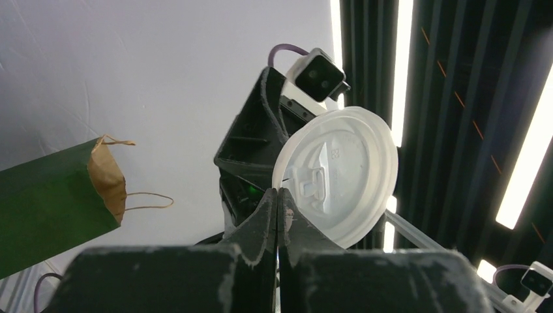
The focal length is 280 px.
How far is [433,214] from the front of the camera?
2.017 m

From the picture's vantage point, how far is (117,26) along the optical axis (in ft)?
1.932

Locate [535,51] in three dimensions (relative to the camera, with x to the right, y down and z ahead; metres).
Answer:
(1.090, -0.454, 1.200)

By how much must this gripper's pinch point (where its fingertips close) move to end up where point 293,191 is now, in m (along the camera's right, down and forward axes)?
(0.009, 0.000, 0.008)

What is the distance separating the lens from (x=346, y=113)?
141 mm

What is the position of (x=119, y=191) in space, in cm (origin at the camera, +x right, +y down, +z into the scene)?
(-32.7, 6.8, 56.5)

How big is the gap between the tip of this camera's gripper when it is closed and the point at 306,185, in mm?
17

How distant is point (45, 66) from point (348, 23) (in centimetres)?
193.0

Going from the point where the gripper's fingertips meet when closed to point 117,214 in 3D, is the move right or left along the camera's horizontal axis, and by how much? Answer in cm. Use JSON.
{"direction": "left", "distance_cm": 27.2}

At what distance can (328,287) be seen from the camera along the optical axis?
3.1cm

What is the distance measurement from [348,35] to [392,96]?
0.566 meters

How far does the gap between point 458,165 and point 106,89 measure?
1.785 metres

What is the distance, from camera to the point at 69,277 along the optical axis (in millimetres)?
31

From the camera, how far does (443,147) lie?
5.646 feet

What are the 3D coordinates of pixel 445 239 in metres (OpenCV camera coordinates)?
(1.140, 0.571, 1.944)

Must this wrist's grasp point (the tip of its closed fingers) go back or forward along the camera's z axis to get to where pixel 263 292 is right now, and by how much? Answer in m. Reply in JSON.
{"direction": "back", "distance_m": 0.098}

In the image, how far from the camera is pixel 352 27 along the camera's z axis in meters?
2.052

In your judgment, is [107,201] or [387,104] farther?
[387,104]

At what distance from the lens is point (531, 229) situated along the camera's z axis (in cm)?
141.6

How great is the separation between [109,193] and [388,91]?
1.878 m

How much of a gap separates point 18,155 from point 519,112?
1.840m

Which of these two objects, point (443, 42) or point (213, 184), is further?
point (443, 42)

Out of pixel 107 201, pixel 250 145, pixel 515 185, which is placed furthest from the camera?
pixel 515 185

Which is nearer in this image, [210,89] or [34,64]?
[34,64]

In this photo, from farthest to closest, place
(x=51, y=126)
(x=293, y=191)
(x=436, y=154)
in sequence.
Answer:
(x=436, y=154)
(x=51, y=126)
(x=293, y=191)

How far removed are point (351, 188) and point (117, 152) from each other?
69.6 centimetres

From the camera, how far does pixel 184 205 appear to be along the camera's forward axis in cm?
83.4
